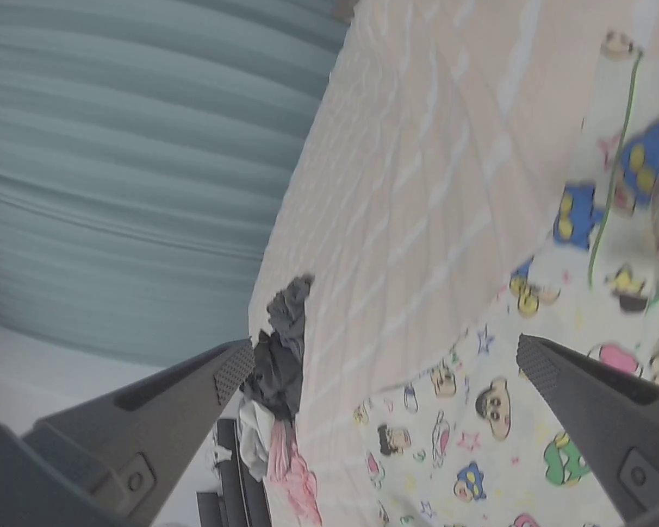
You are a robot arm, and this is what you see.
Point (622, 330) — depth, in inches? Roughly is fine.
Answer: 5
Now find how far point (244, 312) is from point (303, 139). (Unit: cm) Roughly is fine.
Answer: 139
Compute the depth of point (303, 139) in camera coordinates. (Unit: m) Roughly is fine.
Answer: 1.31
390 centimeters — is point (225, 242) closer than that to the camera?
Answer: Yes
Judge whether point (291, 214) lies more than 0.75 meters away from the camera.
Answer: Yes
